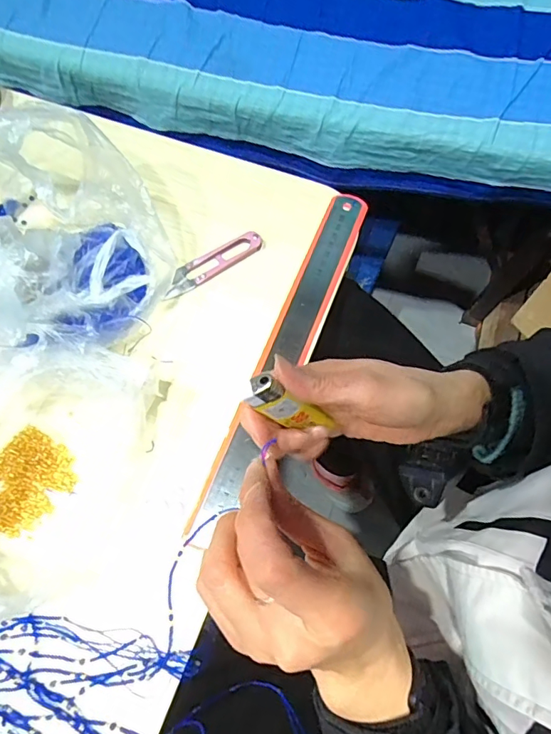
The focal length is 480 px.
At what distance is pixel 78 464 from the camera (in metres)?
0.36

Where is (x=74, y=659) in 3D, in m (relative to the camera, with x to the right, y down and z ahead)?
(-0.133, 0.194, 0.317)

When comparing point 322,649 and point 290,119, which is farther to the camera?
point 290,119

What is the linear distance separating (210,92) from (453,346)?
0.63 metres

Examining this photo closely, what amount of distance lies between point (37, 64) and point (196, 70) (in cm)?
20.8

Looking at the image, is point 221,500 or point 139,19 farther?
point 139,19

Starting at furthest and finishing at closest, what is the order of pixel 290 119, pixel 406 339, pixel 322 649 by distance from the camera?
1. pixel 290 119
2. pixel 406 339
3. pixel 322 649

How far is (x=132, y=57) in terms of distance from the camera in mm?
562

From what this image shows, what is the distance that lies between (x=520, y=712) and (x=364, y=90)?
1.846ft

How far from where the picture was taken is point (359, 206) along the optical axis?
1.432ft

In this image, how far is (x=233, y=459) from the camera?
1.181 ft

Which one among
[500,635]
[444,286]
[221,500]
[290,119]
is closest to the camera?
[500,635]

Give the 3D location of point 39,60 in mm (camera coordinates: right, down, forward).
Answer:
(-289, -375, 585)

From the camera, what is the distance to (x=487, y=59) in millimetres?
527

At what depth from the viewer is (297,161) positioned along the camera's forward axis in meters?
0.60

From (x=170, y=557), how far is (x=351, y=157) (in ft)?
1.56

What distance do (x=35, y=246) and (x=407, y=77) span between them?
43.8cm

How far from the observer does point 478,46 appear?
52.8cm

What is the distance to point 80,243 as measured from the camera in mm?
391

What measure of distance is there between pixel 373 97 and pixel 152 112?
0.878 ft

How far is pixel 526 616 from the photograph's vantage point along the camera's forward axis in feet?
0.80

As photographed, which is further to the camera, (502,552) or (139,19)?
(139,19)

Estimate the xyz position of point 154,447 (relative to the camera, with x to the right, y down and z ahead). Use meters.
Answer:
(-0.092, 0.062, 0.365)
